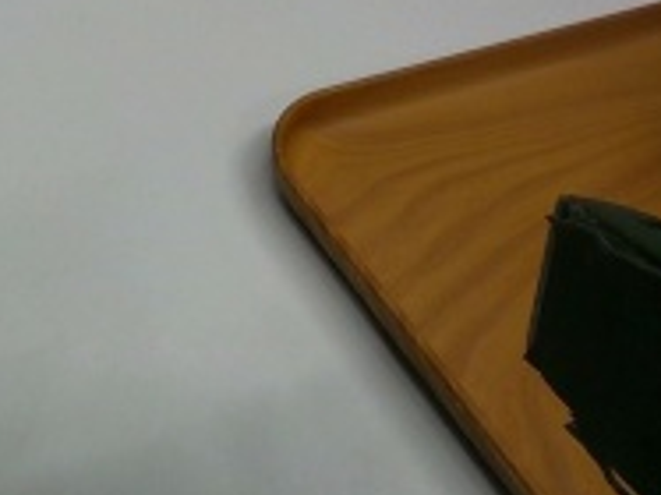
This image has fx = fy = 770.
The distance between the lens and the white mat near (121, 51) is 272 mm.
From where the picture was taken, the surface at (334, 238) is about 220 mm away.
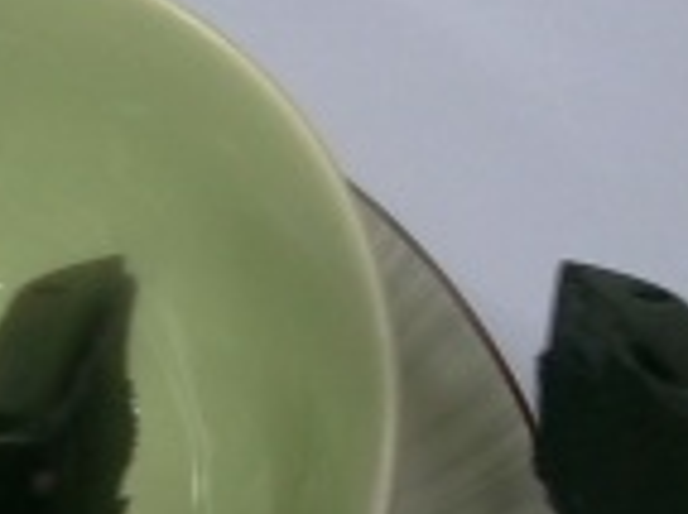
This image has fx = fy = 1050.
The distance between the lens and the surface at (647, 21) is 251 mm.
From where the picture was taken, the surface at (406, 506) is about 155 mm away.
